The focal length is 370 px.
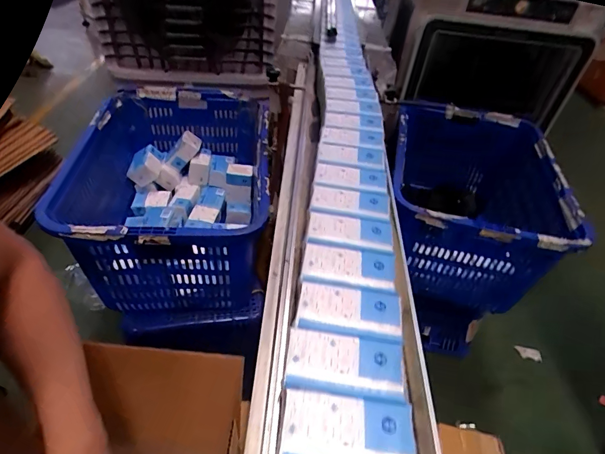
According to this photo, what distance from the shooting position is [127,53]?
1453mm

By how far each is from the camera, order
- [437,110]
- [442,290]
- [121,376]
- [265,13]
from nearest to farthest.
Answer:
[121,376]
[442,290]
[265,13]
[437,110]

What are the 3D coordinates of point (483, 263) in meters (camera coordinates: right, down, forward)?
(0.504, 0.102, 1.038)

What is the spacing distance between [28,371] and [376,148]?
0.593m

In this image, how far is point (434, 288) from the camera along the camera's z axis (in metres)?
1.172

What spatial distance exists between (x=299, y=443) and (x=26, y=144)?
87.93 inches

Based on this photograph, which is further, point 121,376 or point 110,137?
point 110,137

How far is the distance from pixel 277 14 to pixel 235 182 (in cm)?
64.2

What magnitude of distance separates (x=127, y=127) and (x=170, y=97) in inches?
7.30

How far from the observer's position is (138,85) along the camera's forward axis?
4.210 ft

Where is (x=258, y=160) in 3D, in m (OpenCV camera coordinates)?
(-0.128, -0.192, 1.078)

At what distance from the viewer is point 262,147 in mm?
1087

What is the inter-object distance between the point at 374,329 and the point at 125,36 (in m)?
1.434

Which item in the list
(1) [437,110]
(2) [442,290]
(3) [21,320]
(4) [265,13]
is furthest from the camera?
(1) [437,110]

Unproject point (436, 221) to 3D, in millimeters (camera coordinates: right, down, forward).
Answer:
(340, -15, 942)

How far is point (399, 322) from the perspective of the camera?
41.9 centimetres

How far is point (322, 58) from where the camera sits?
1.080 m

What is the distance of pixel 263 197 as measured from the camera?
0.937m

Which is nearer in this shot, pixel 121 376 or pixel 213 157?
pixel 121 376

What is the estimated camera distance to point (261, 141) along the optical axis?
109.4cm

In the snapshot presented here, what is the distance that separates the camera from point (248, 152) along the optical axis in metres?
1.366

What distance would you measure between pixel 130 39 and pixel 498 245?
4.657ft

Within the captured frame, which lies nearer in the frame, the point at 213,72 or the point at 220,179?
the point at 220,179
